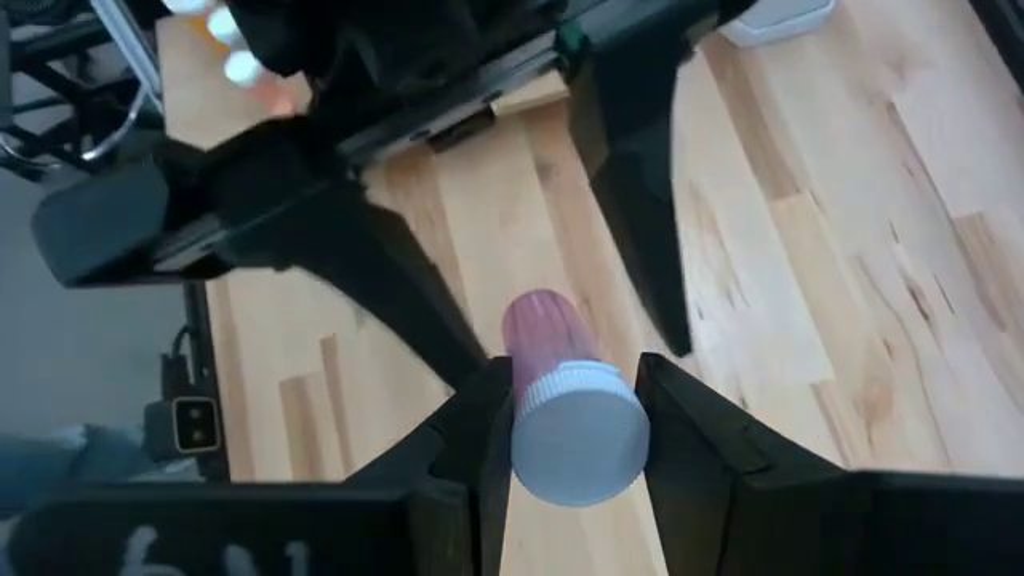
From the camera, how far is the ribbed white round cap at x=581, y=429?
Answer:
Close to 3.5 inches.
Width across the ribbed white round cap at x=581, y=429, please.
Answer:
Around 0.9 inches, I'd say.
